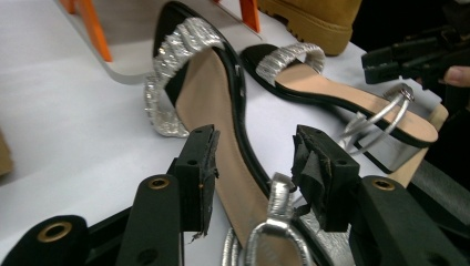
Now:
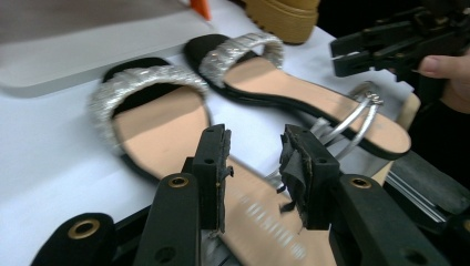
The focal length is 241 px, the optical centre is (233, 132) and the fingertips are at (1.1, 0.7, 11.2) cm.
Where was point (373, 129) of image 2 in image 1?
[404, 122]
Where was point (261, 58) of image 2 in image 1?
[304, 64]
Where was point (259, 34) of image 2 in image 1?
[306, 44]
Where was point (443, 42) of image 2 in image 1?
[467, 56]
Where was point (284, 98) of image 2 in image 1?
[326, 96]
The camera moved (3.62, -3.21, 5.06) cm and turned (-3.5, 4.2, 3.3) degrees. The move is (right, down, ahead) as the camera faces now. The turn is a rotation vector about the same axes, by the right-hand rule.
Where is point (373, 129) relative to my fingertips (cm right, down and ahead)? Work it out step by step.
In image 1: (404, 122)
Lens distortion: small
With the camera's turn undone = (404, 122) rotated by (3.5, -4.2, -3.3) degrees = (378, 99)
Shift in y = 99 − 129 = -30 px
Pixels from centre = 99 − 132 = -33 px
Depth = (focal length × move down − pixels from centre × move ahead) ÷ shift = (241 × (-3.21) − (-33) × 5.06) ÷ (-30) = (-773.61 − (-166.98)) ÷ (-30) = -606.63 ÷ (-30) = 20.2 cm
Right of the camera = (x − centre x) × depth ÷ focal length = (373 − 233) × 20.2 ÷ 241 = 11.7 cm
Down from the camera = (y − centre y) × depth ÷ focal length = (129 − 132) × 20.2 ÷ 241 = -0.3 cm
Offset = (right, down, depth) − fingertips = (11.7, -0.3, 20.2) − (1.1, 0.7, 11.2) = (10.6, -1.0, 9.0) cm
Between the fingers? no
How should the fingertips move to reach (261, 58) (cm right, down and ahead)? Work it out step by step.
In image 1: (304, 64)
Lens distortion: small
With the camera's turn undone = (304, 64) rotated by (3.5, -4.2, -3.3) degrees = (282, 46)
Shift in x = 282 − 261 = 21 px
Pixels from centre = 282 − 233 = 49 px
Depth = (focal length × move right − pixels from centre × move ahead) ÷ shift = (241 × 3.62 − 49 × 5.06) ÷ 21 = (872.42 − 247.94) ÷ 21 = 624.48 ÷ 21 = 29.7 cm
Right of the camera = (x − centre x) × depth ÷ focal length = (261 − 233) × 29.7 ÷ 241 = 3.5 cm
Down from the camera = (y − centre y) × depth ÷ focal length = (58 − 132) × 29.7 ÷ 241 = -9.1 cm
Offset = (right, down, depth) − fingertips = (3.5, -9.1, 29.7) − (1.1, 0.7, 11.2) = (2.4, -9.8, 18.5) cm
Between the fingers? no
